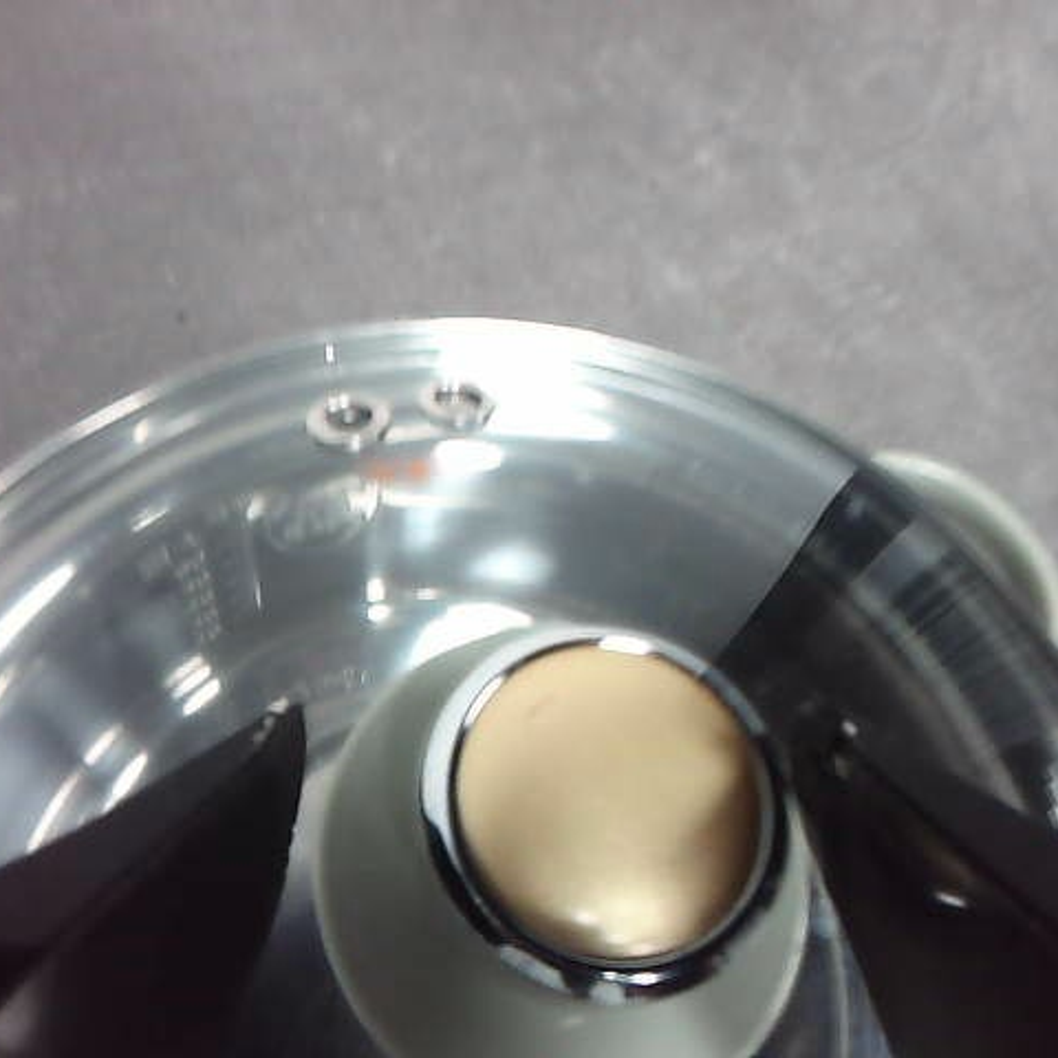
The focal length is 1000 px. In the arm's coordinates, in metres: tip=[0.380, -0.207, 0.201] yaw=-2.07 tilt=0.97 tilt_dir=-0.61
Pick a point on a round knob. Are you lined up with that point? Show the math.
Round knob: pixel (602, 827)
Spot straight below the gripper: (551, 733)
Error right in the picture ≈ 0.005 m
Error up in the picture ≈ -0.015 m
Picture right, in the arm's axes = (cos(yaw), sin(yaw)) = (cos(-2.07), sin(-2.07)) = (-0.479, -0.878)
Picture up, in the arm's axes = (-sin(yaw), cos(yaw)) = (0.878, -0.479)
Move = error right * picture right + error up * picture up = 0.005 * (-0.479, -0.878) + (-0.015) * (0.878, -0.479) = (-0.016, 0.003) m
New position = tip + move = (0.380, -0.207) + (-0.016, 0.003) = (0.364, -0.204) m
Distance to move = sqrt((-0.016)^2 + 0.003^2) = 0.016 m
Lined up (within 0.02 m)? 0.016 < 0.02, so yes
